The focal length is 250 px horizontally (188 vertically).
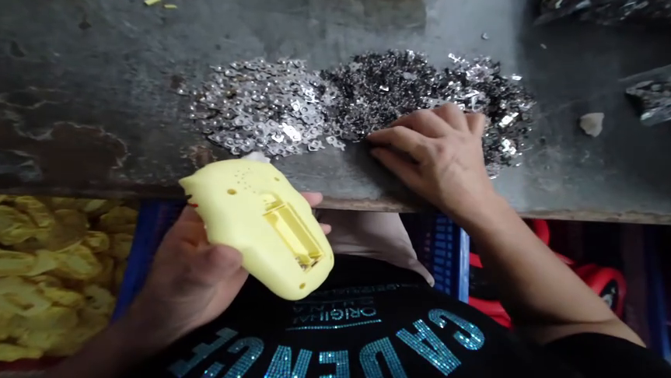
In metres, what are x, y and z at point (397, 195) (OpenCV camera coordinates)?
(0.063, 0.009, 0.248)

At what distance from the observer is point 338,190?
0.794 ft

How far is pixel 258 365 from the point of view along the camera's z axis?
139 mm

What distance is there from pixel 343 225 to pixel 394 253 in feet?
0.322

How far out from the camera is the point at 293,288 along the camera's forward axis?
145 mm

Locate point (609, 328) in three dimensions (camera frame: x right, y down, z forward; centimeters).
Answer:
(23.0, 15.5, 18.1)

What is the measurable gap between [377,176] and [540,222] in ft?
2.199

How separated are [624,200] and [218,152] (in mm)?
487

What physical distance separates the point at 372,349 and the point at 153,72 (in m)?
0.336

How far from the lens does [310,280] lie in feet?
0.504

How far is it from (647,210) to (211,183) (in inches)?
20.02

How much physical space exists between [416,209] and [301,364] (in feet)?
0.595

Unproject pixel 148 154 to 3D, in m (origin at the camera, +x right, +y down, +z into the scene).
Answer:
(-0.157, -0.038, 0.232)

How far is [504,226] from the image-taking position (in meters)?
0.204

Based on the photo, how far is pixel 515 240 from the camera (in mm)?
205

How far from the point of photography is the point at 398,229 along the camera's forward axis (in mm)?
404

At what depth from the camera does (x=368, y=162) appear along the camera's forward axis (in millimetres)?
251

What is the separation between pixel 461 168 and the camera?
0.618ft
